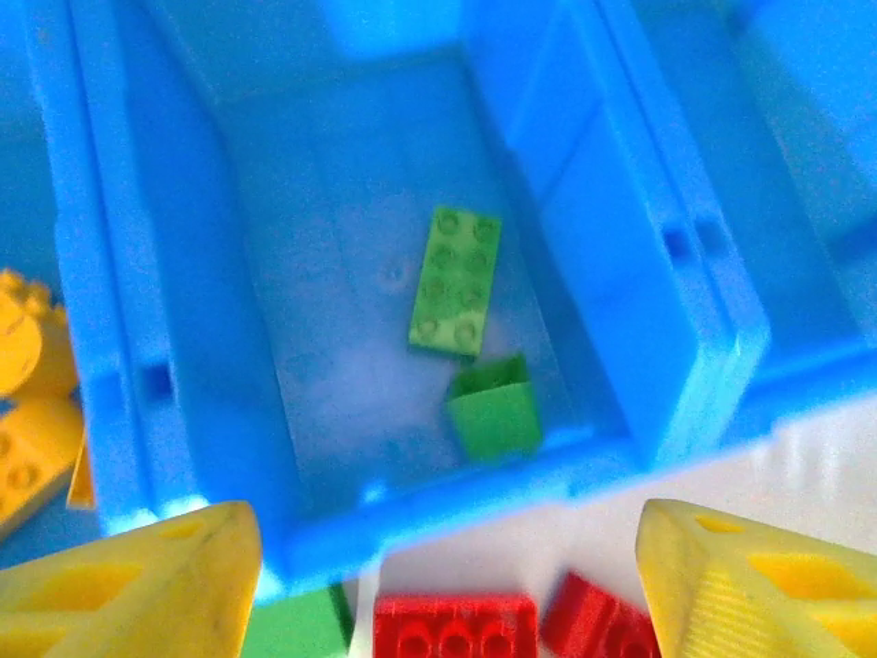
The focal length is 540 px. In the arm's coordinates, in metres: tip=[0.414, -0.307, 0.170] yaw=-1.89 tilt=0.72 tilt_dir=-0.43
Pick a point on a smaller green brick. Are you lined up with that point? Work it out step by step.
Smaller green brick: at (495, 420)
Spot straight below the gripper: (422, 501)
Error right in the image ~ 0.029 m
Error up in the image ~ 0.029 m
Image right, in the arm's axes = (cos(yaw), sin(yaw)) = (cos(-1.89), sin(-1.89)) = (-0.314, -0.949)
Image up, in the arm's axes = (-sin(yaw), cos(yaw)) = (0.949, -0.314)
Move = error right * image right + error up * image up = 0.029 * (-0.314, -0.949) + 0.029 * (0.949, -0.314) = (0.018, -0.037) m
New position = tip + move = (0.414, -0.307) + (0.018, -0.037) = (0.432, -0.344) m
Length of the move = sqrt(0.018**2 + (-0.037)**2) = 0.041 m
Lined up (within 0.02 m)? 0.041 >= 0.02, so no
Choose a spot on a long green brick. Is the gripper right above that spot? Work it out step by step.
Long green brick: at (455, 280)
Spot straight below the gripper: (422, 501)
Error right in the image ~ 0.016 m
Error up in the image ~ 0.091 m
Image right, in the arm's axes = (cos(yaw), sin(yaw)) = (cos(-1.89), sin(-1.89)) = (-0.314, -0.949)
Image up, in the arm's axes = (-sin(yaw), cos(yaw)) = (0.949, -0.314)
Move = error right * image right + error up * image up = 0.016 * (-0.314, -0.949) + 0.091 * (0.949, -0.314) = (0.081, -0.044) m
New position = tip + move = (0.414, -0.307) + (0.081, -0.044) = (0.495, -0.351) m
Length of the move = sqrt(0.081**2 + (-0.044)**2) = 0.092 m
Lined up (within 0.02 m)? 0.092 >= 0.02, so no
